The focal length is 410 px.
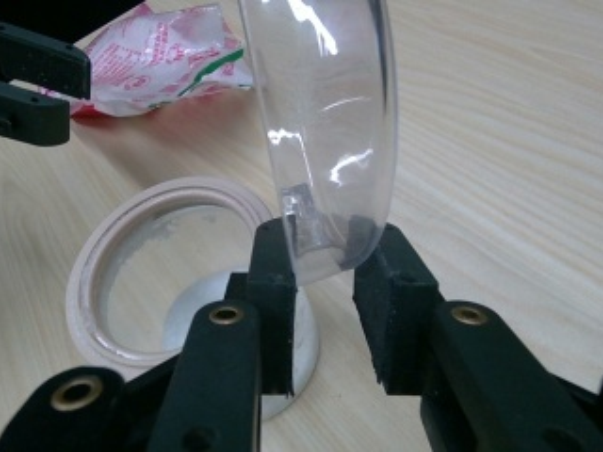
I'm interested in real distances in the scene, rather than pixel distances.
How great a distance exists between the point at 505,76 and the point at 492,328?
27.5 cm

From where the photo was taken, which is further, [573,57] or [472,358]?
[573,57]

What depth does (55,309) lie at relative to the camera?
0.825 feet

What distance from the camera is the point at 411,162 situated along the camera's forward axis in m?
0.26

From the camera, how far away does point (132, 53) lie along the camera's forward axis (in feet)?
1.08

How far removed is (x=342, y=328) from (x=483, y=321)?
0.483 ft

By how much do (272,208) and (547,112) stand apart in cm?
18.6

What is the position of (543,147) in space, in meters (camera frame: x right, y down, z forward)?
(0.146, -0.047, 0.250)

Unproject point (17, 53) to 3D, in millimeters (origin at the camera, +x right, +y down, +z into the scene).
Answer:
(-129, -79, 181)

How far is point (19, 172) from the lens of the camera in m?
0.33

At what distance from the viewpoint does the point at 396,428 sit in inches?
7.20

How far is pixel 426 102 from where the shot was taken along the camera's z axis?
0.949ft

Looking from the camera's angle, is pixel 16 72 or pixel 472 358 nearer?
pixel 472 358

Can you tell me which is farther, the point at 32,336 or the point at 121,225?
the point at 32,336

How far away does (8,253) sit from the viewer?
286 millimetres

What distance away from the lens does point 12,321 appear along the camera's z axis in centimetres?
25.3

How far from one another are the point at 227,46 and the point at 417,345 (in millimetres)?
284
